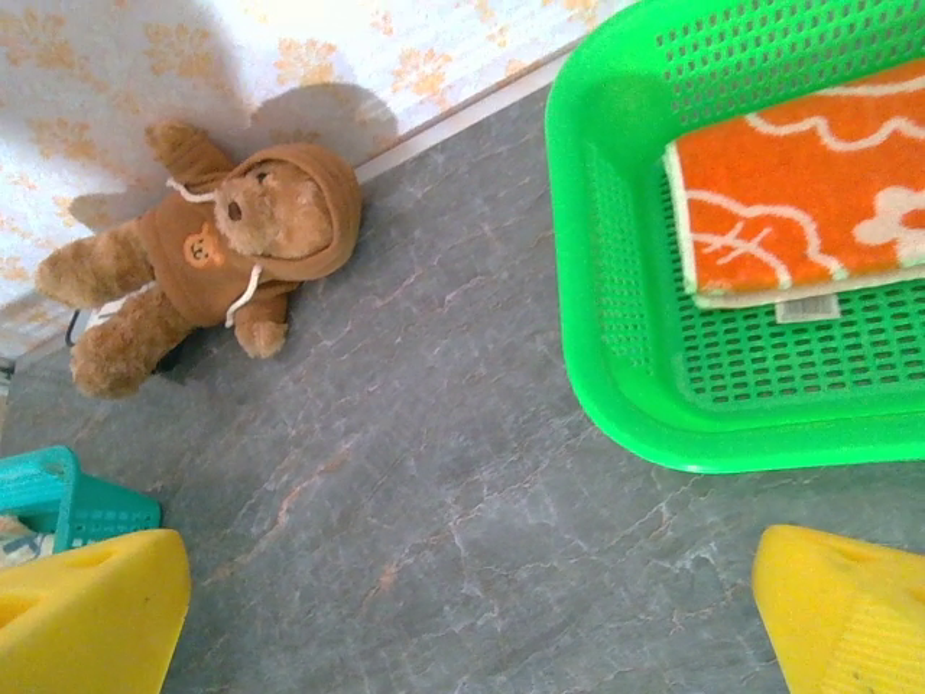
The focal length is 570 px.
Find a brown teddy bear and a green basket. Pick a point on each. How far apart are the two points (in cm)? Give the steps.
Brown teddy bear: pixel (249, 230), depth ~ 44.0 cm
Green basket: pixel (704, 391), depth ~ 33.2 cm
Difference across the image ~ 33.1 cm
Depth difference = 44.0 - 33.2 = 10.8 cm
Straight-line distance = sqrt(difference across the image**2 + depth difference**2) = sqrt(33.1**2 + 10.8**2) = 34.8 cm
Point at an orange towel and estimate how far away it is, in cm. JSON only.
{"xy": [798, 194], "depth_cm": 32.0}
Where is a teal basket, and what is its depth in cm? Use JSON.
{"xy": [46, 490], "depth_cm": 50.8}
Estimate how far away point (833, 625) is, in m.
0.075
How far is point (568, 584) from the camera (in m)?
0.339
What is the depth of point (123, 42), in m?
0.414
